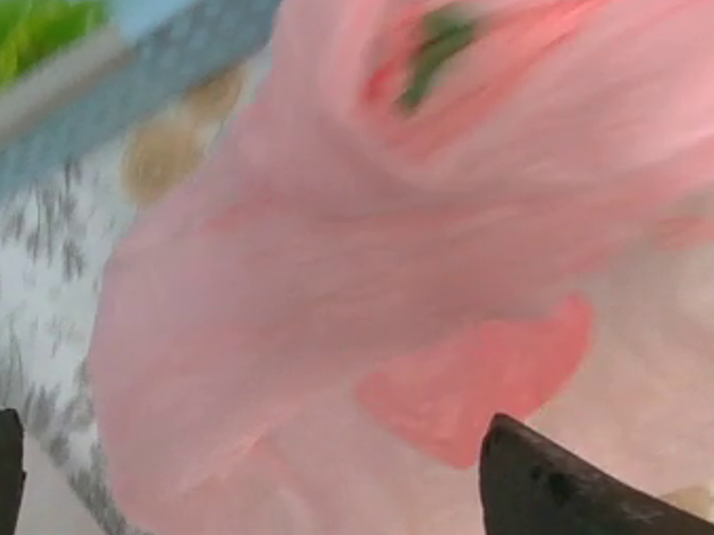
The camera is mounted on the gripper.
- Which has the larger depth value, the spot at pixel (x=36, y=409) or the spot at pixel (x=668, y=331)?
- That's the spot at pixel (x=36, y=409).
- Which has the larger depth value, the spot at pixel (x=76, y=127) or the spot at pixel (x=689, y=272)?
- That's the spot at pixel (x=76, y=127).
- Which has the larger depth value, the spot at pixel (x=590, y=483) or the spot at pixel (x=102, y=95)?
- That's the spot at pixel (x=102, y=95).
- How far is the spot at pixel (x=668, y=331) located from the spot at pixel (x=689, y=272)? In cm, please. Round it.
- My estimate is 2 cm.
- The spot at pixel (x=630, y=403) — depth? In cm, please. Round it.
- Roughly 26 cm from the viewpoint.
